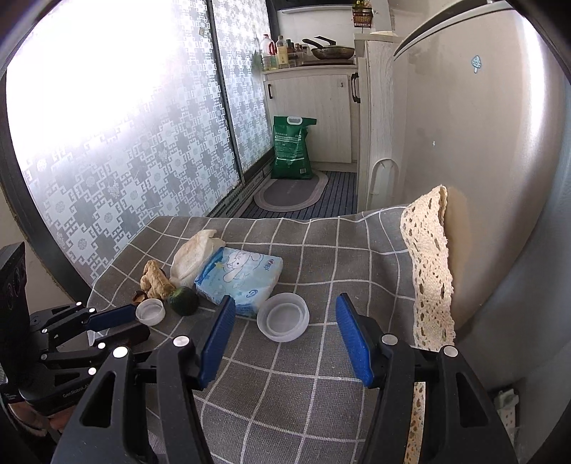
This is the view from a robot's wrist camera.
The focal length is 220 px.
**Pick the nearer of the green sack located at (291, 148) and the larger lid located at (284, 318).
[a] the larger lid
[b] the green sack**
[a] the larger lid

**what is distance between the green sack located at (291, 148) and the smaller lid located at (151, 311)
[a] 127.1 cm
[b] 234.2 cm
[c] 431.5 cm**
[a] 127.1 cm

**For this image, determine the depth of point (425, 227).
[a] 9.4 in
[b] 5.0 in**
[b] 5.0 in

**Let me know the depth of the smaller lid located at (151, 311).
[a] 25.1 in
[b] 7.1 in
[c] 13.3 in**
[b] 7.1 in

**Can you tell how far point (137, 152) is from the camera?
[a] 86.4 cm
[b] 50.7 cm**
[b] 50.7 cm

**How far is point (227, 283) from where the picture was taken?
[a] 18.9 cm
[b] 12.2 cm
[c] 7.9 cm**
[a] 18.9 cm

